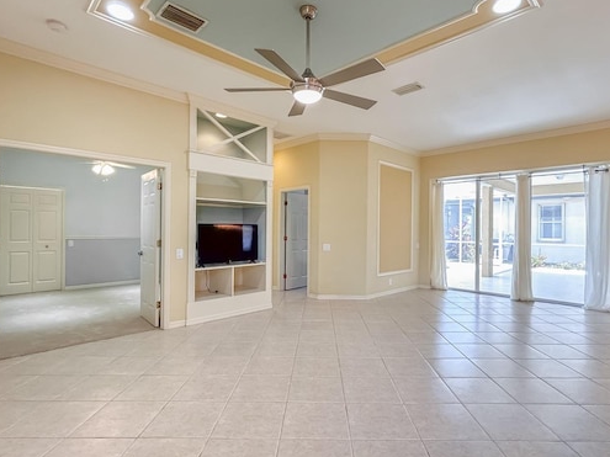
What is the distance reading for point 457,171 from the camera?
7133mm

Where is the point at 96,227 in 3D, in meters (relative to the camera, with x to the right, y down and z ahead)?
(-4.77, -0.04, 8.01)

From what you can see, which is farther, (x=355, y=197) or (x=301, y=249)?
(x=301, y=249)

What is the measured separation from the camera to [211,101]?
4.84 m

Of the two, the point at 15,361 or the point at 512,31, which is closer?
the point at 512,31

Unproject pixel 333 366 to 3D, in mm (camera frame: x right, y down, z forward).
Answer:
(291, 1370, 3355)

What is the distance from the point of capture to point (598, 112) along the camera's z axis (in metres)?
4.90

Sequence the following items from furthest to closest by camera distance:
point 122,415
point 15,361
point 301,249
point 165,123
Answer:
point 301,249, point 165,123, point 15,361, point 122,415

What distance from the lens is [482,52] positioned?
3.27 m

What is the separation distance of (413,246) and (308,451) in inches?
243

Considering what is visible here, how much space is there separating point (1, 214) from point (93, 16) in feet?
19.6

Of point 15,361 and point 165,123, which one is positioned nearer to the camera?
point 15,361

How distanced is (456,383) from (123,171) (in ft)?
27.1

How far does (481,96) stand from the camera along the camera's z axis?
173 inches

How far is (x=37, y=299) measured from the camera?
6.53m

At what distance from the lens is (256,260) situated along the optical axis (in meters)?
5.62

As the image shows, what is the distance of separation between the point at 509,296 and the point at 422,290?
1725 mm

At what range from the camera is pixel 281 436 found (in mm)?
2243

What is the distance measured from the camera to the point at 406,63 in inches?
139

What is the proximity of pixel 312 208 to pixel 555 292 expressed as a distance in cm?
548

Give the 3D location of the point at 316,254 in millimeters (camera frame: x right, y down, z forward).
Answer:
(233, 497, 6553)

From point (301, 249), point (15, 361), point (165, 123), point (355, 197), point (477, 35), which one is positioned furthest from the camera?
point (301, 249)

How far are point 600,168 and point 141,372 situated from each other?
7221mm
